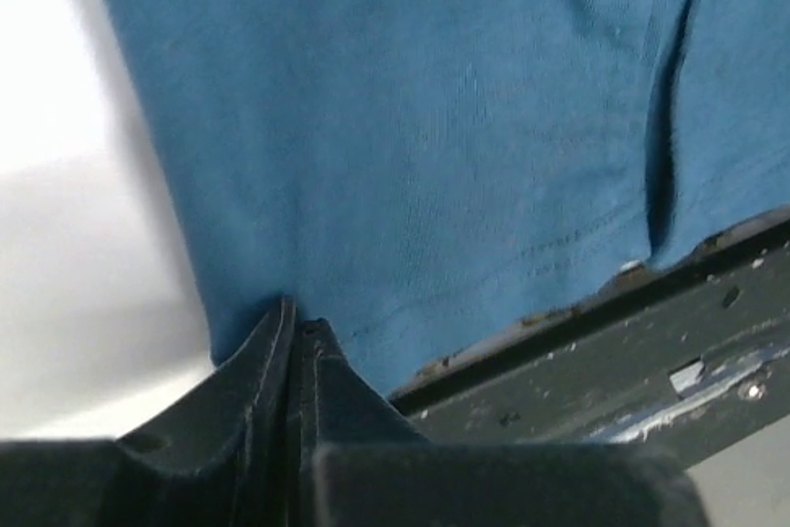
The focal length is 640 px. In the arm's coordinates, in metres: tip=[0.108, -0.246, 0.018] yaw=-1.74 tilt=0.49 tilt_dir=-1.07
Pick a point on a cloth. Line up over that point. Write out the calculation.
Cloth: at (447, 87)
Going straight down, the gripper lands at: (292, 316)
Offset right in the image ≈ 0.035 m
Offset up in the image ≈ 0.053 m
Image right, in the arm's axes = (cos(yaw), sin(yaw)) = (cos(-1.74), sin(-1.74)) = (-0.168, -0.986)
Image up, in the arm's axes = (-sin(yaw), cos(yaw)) = (0.986, -0.168)
Move = offset right · image right + offset up · image up = 0.035 · (-0.168, -0.986) + 0.053 · (0.986, -0.168) = (0.046, -0.043) m
New position = tip + move = (0.108, -0.246) + (0.046, -0.043) = (0.154, -0.289) m
Distance to move = √(0.046² + (-0.043)²) = 0.063 m
Lined up before the move (within 0.02 m)? 0.063 ≥ 0.02, so no
